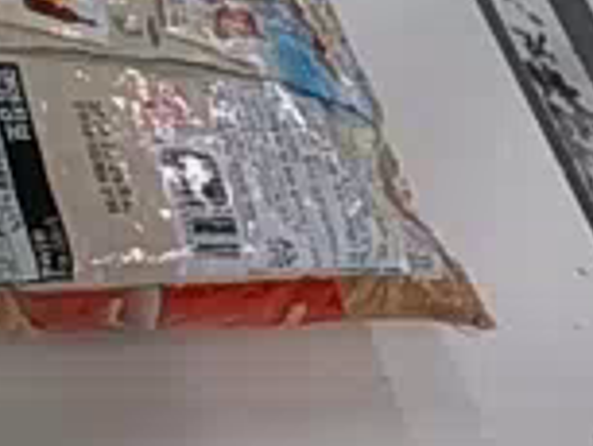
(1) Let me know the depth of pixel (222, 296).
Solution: Its depth is about 8.9 inches.
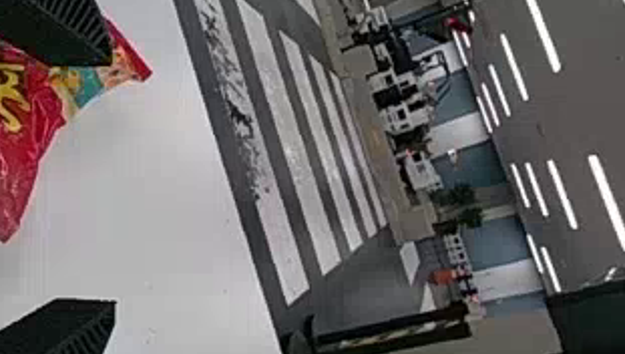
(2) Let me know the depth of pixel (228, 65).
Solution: Its depth is about 107.5 inches.
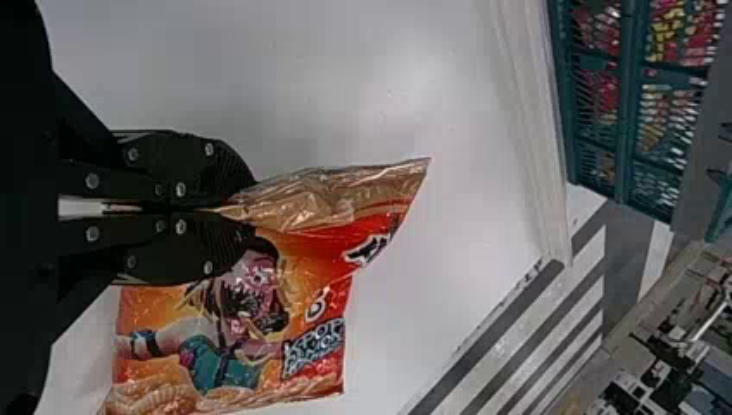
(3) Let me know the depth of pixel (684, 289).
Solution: Its depth is about 244.3 inches.
